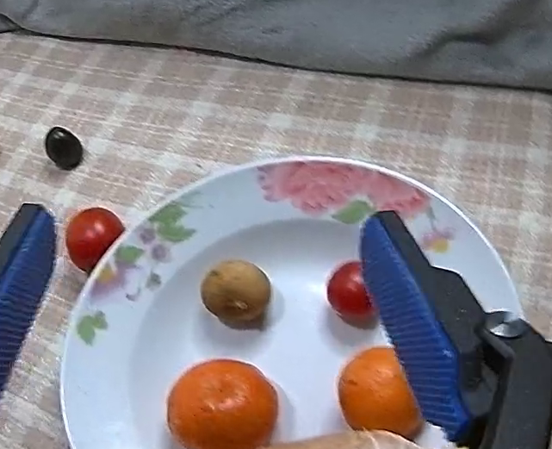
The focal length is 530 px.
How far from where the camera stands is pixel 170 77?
12.49 inches

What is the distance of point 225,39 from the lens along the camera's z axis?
0.30 m

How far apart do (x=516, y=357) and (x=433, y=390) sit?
1.5 centimetres

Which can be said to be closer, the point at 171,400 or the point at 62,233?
the point at 171,400

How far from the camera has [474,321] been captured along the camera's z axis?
86mm

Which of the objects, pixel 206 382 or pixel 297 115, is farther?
pixel 297 115

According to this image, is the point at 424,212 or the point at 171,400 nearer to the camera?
the point at 171,400

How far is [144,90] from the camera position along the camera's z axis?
315 mm

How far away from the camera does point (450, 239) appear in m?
0.21

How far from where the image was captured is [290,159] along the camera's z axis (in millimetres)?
235

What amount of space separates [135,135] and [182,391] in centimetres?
16.5

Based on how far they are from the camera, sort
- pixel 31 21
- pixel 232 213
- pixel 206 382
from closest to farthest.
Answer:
pixel 206 382 < pixel 232 213 < pixel 31 21

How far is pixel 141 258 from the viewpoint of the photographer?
22.6cm

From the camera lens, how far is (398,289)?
0.10m

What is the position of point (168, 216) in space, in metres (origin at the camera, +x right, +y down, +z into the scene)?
(-0.047, -0.003, 0.231)

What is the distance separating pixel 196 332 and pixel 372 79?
0.17 m

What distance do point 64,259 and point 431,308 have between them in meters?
0.22

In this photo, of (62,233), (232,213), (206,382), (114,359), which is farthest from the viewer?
(62,233)

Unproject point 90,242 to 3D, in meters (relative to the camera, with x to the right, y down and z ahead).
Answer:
(-0.085, 0.011, 0.238)

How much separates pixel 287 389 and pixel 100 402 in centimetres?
7.4

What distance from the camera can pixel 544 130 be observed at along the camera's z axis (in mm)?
259

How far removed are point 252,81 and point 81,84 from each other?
4.63 inches

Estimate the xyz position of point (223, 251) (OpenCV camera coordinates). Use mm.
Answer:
(-23, 12, 235)
